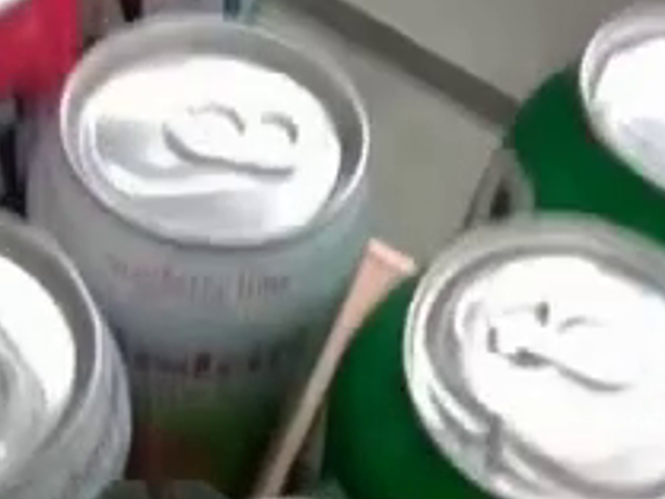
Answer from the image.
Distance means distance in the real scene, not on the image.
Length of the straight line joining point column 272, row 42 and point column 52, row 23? approximately 4.4 centimeters
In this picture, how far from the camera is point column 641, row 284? approximately 17.9 centimeters
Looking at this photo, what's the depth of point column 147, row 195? approximately 17.2 centimeters
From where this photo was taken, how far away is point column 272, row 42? approximately 19.9 centimeters
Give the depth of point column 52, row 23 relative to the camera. approximately 20.4 centimeters
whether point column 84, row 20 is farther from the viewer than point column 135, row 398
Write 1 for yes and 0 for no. 1
